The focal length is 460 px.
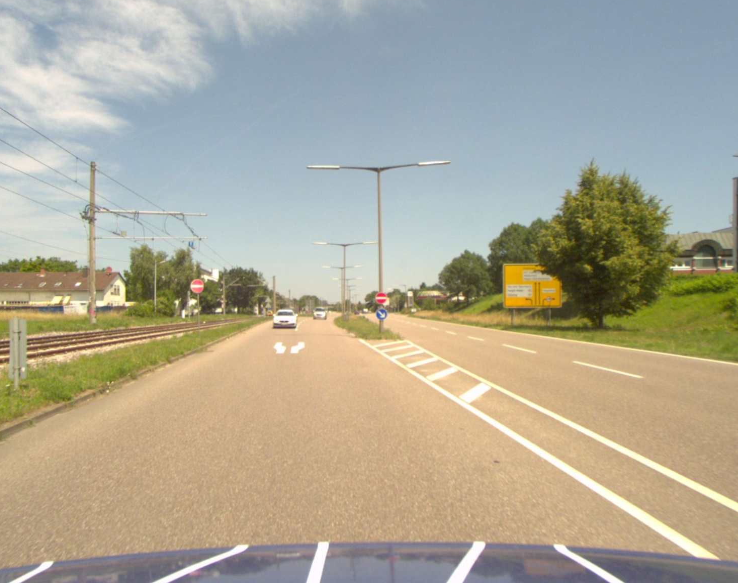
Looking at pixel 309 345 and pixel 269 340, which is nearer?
pixel 309 345

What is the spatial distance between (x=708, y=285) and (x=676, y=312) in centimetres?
347

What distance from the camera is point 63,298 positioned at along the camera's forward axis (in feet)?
201

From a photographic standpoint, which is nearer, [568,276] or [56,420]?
[56,420]

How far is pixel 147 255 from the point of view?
7638 centimetres

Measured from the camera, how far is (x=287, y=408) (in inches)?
298

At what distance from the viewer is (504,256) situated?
6389cm

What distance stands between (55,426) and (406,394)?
605 centimetres

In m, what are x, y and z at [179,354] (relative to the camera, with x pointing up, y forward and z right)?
(-2.08, 14.55, -6.34)

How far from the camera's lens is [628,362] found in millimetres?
13738

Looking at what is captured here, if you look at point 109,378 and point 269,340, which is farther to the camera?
point 269,340

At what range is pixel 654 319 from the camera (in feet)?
109

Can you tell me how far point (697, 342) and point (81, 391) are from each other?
20971 mm

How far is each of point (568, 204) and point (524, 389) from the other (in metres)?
23.1

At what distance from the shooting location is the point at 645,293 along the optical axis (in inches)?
1101

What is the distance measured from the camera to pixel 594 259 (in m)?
28.0

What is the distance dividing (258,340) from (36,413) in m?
17.2

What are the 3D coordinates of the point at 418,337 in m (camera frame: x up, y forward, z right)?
(-2.63, 26.04, 2.58)

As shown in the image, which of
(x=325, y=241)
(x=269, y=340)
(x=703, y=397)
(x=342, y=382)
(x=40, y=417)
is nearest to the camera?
(x=40, y=417)

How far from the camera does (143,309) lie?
55.9m

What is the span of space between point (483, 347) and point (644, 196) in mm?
16308

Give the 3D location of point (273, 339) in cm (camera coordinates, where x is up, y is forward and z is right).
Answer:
(-260, 2404, -525)

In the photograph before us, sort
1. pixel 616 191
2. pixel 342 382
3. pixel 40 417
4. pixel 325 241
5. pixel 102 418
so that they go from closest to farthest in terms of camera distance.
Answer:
pixel 40 417, pixel 102 418, pixel 342 382, pixel 616 191, pixel 325 241
